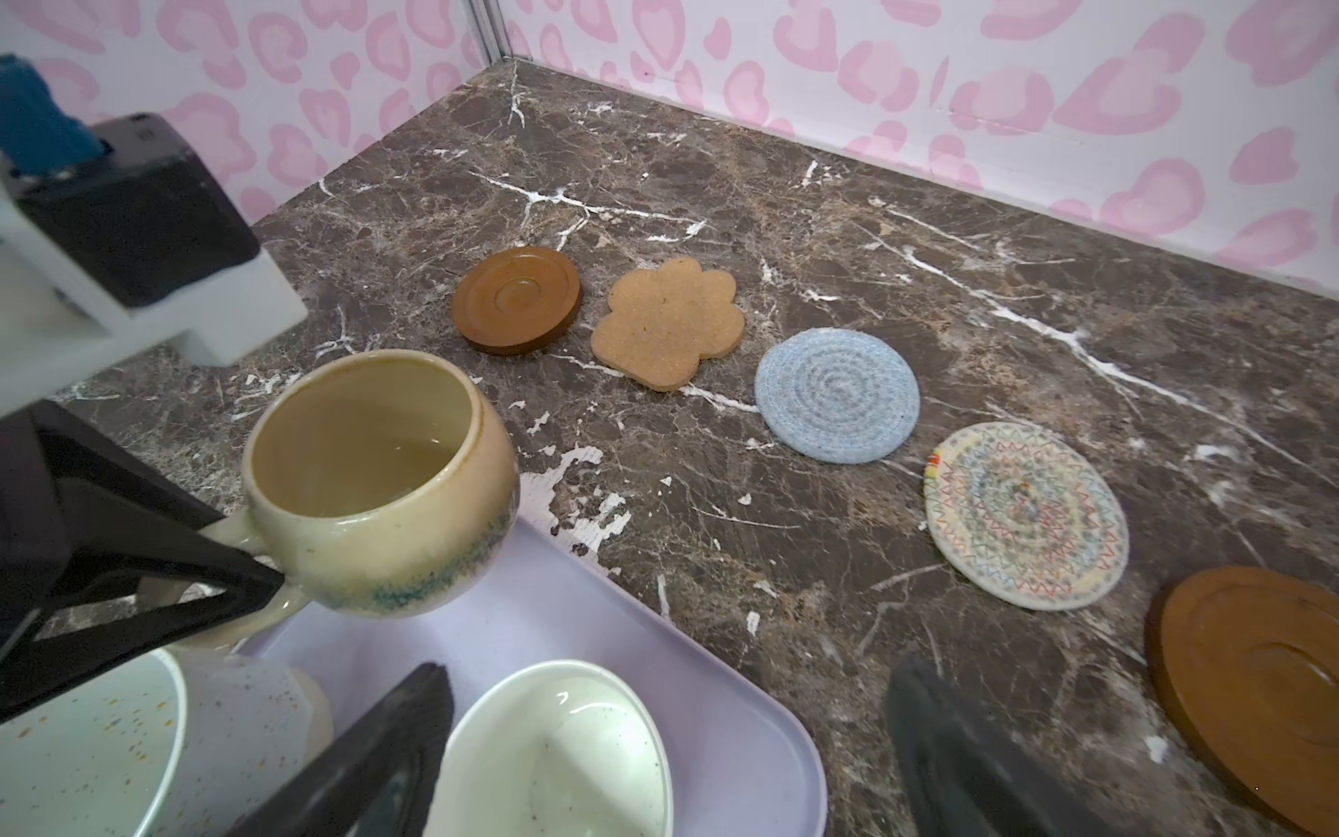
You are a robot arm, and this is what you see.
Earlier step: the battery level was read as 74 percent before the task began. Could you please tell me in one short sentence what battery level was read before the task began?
The battery level was 74 percent.

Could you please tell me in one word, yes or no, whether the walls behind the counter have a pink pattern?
Yes

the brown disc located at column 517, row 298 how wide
~11.0cm

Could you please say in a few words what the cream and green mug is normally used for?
Drinking hot beverages

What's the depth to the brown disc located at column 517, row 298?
~39.7cm

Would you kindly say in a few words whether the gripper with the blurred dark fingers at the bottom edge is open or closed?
It is open

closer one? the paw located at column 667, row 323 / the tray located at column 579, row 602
the tray

